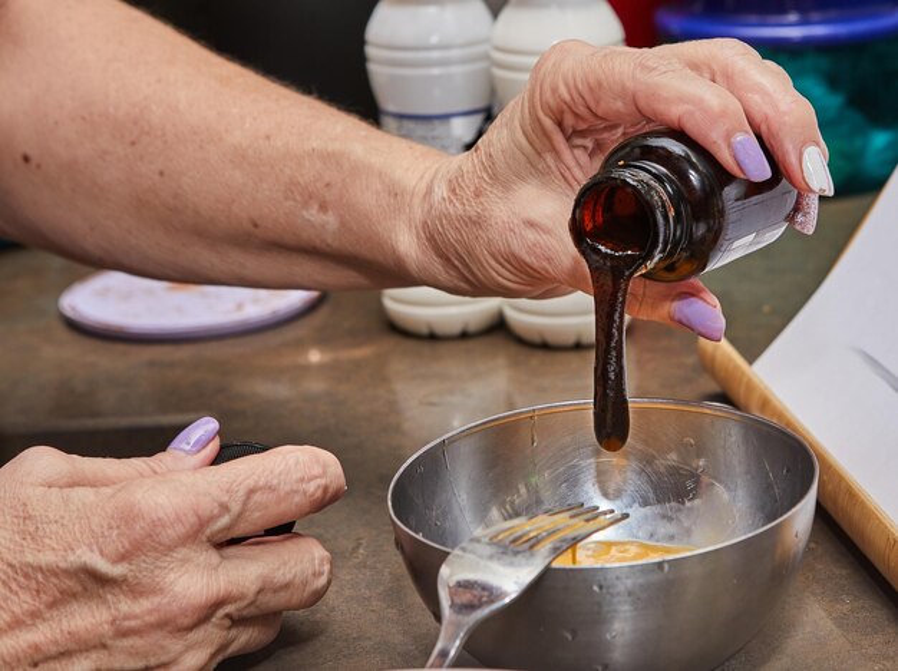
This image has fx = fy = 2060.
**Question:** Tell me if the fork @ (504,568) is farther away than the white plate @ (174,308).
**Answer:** No

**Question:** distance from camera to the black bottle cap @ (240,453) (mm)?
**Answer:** Roughly 773mm

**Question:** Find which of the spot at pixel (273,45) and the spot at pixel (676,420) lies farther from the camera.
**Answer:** The spot at pixel (273,45)

